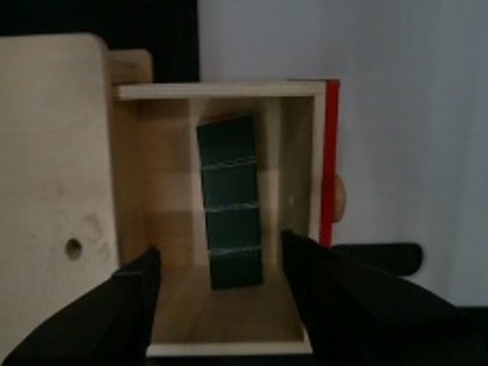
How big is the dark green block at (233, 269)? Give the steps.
Real span: about 3.3 cm
Endpoints: (209, 271), (259, 267)
Span in the image = sqrt((259 - 209)^2 + (271 - 267)^2) = 50 px
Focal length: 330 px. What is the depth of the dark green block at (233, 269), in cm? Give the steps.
Depth = focal length * real span / span in the image = 330 * 3.3 / 50 = 21.8 cm
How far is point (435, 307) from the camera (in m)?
0.08
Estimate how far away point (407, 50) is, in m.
0.24
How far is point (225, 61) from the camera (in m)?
0.24
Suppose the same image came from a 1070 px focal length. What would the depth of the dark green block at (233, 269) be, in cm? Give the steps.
Depth = focal length * real span / span in the image = 1070 * 3.3 / 50 = 70.6 cm
